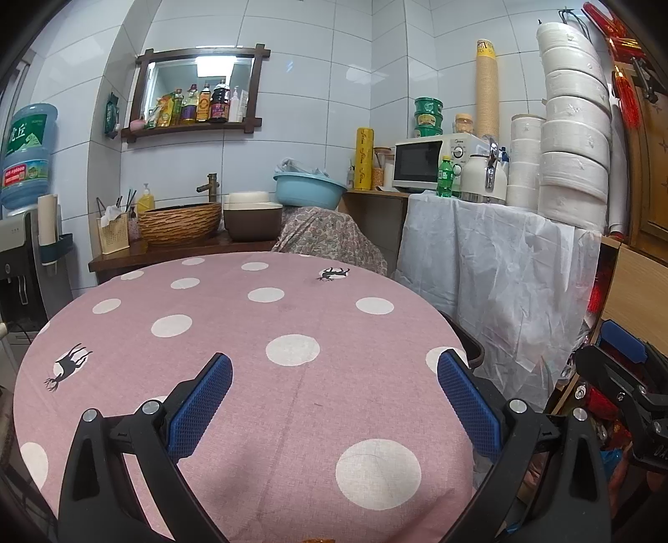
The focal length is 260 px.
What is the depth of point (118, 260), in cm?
69.5
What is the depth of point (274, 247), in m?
0.944
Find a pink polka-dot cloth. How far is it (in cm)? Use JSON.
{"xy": [239, 376], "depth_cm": 25.6}
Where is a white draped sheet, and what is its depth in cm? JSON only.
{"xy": [501, 267], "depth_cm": 60.2}
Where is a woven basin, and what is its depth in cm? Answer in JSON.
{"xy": [180, 223], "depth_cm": 80.5}
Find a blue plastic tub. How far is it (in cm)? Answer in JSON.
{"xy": [309, 190], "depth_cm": 103.8}
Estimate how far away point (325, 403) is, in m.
0.232
